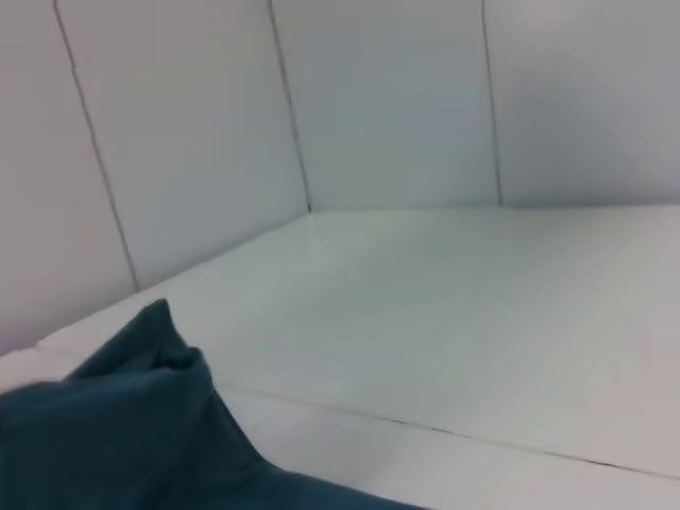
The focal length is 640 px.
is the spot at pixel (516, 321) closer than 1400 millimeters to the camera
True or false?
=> True.
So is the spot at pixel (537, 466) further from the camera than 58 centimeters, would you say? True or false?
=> False.
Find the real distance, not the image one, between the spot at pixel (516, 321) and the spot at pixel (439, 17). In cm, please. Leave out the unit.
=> 55.3
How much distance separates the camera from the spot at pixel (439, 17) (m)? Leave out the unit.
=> 0.968
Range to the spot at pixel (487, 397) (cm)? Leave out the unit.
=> 48.6
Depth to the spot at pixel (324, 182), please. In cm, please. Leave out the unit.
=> 121.3
